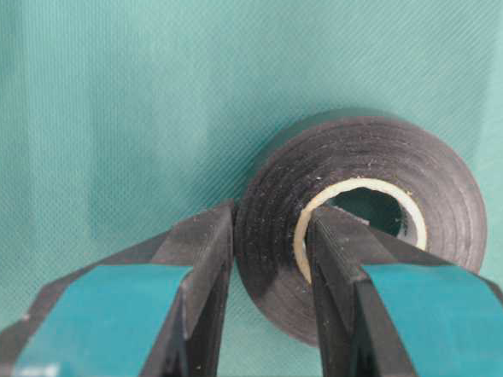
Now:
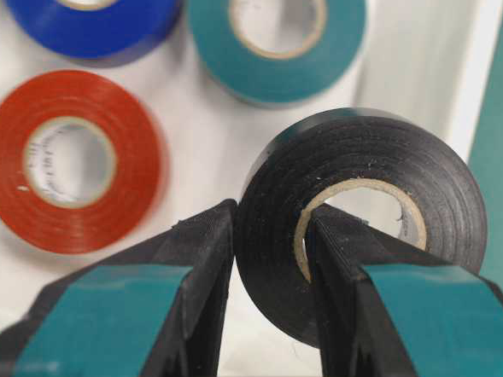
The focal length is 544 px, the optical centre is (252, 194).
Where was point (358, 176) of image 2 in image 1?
moved
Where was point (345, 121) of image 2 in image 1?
moved
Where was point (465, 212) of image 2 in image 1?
moved
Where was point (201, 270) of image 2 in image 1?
on the gripper
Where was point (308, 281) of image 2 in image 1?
moved
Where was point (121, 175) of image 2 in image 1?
out of view
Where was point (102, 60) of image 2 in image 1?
out of view
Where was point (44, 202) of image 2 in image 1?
out of view
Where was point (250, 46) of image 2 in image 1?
out of view
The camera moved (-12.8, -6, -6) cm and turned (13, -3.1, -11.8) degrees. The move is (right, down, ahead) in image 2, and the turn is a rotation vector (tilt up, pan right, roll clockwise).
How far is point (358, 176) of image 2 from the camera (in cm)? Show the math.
Same point in image 1: it moved, so can't triangulate
Estimated depth ≈ 13.6 cm
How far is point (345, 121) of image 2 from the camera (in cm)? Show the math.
Same point in image 1: it moved, so can't triangulate
Estimated depth ≈ 13.4 cm
